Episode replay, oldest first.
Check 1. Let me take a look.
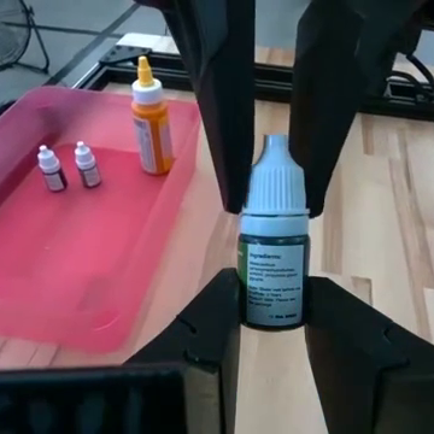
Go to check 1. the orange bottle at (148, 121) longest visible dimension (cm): 11.9
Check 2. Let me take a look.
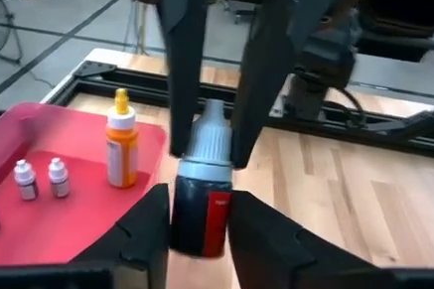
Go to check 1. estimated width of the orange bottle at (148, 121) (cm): 3.3
